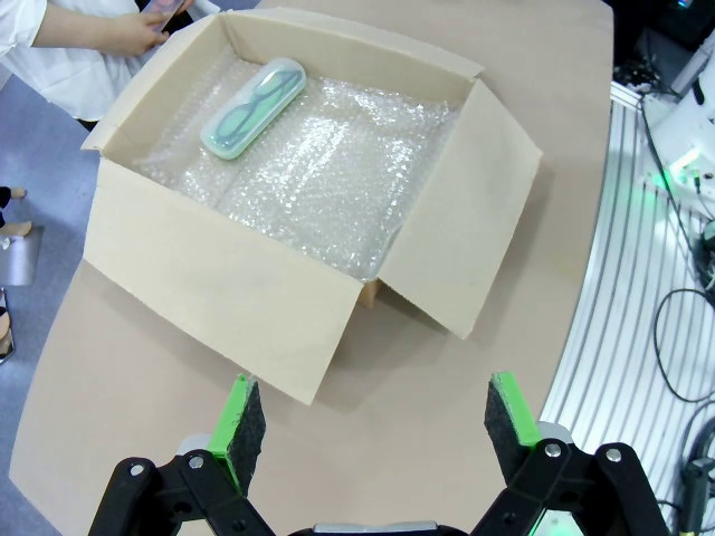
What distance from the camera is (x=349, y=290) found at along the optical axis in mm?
329

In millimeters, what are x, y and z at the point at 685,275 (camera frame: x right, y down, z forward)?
(582, 2, 550)

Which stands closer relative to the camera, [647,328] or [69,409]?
[69,409]

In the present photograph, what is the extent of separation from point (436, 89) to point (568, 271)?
0.259 meters

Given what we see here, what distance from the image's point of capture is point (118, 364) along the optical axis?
0.421m

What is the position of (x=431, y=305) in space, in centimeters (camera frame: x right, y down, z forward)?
(6.5, 2.7, 34.7)

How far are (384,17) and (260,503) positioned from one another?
68.6 cm

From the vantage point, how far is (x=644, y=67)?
1.399 meters

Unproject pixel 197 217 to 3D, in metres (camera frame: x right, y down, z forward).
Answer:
(-0.151, -0.054, 0.359)

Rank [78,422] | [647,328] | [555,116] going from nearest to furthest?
[78,422] → [555,116] → [647,328]

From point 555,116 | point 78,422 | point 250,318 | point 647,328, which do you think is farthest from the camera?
point 647,328

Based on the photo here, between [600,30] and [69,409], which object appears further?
[600,30]

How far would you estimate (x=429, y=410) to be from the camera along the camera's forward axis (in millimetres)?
394

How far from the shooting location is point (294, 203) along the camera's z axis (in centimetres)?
45.3

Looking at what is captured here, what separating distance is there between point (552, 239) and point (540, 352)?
0.436ft

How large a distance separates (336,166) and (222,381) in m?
0.275

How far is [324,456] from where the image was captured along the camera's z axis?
38.6 centimetres

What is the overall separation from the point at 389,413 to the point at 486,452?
0.366 ft

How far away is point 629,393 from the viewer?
1.664ft

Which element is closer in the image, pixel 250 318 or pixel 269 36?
pixel 250 318

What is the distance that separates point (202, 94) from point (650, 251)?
74.9 cm

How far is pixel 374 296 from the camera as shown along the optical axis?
0.427m

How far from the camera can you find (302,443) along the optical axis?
39.1cm
